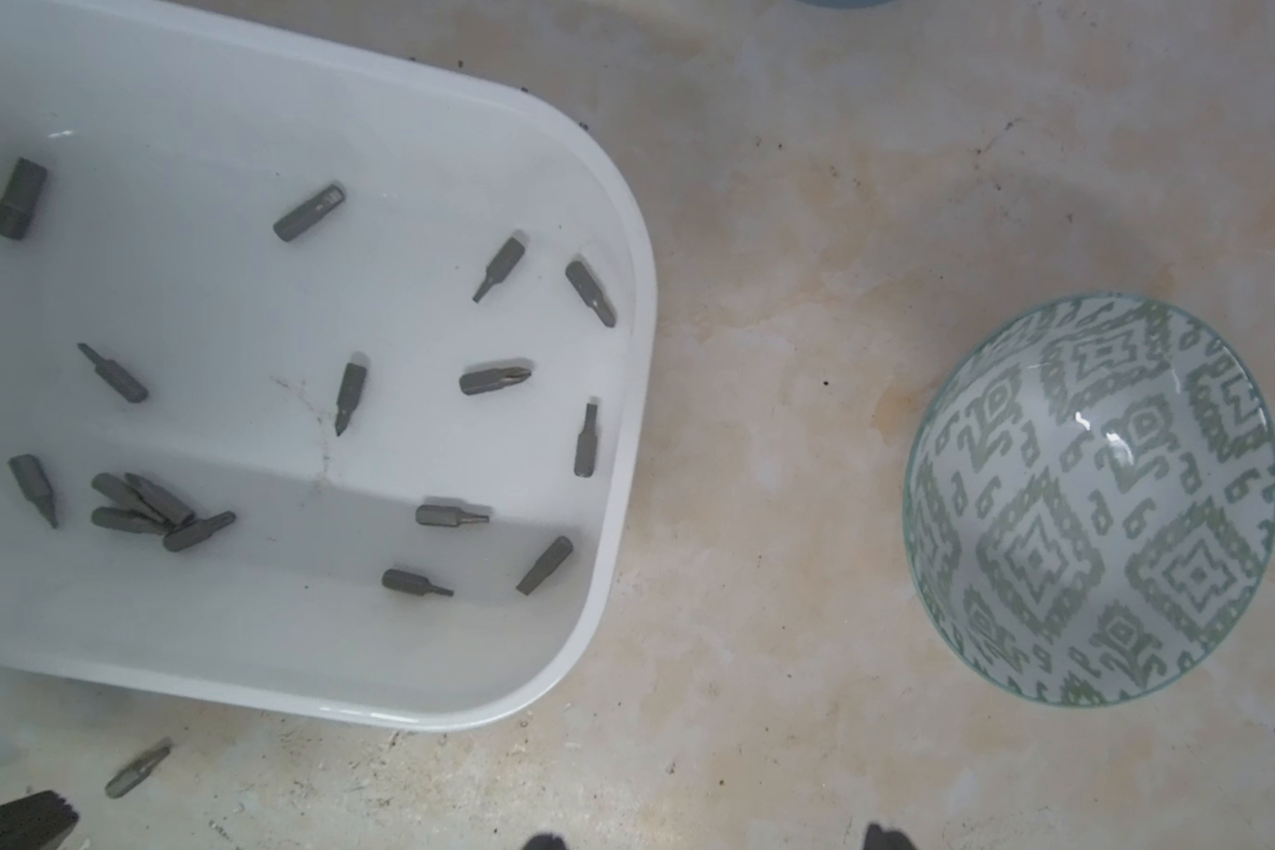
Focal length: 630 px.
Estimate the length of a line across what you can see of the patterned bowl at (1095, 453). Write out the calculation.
Real size ≈ 12.0 cm
Opposite edges: (1091, 295), (1091, 705)
Apparent size = 705 - 295 = 410 px
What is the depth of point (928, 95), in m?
0.23
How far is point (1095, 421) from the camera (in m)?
0.23
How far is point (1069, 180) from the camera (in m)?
0.24
